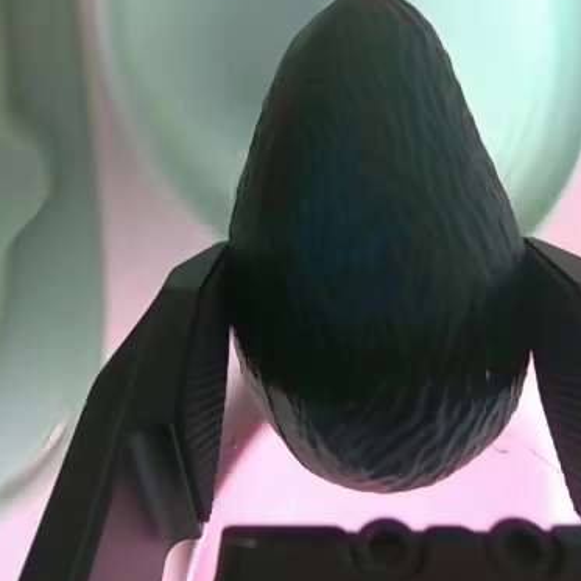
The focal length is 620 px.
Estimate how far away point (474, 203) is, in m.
0.10
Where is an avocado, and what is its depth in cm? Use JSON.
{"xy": [376, 251], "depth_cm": 9.5}
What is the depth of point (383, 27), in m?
0.10
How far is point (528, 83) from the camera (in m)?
0.25
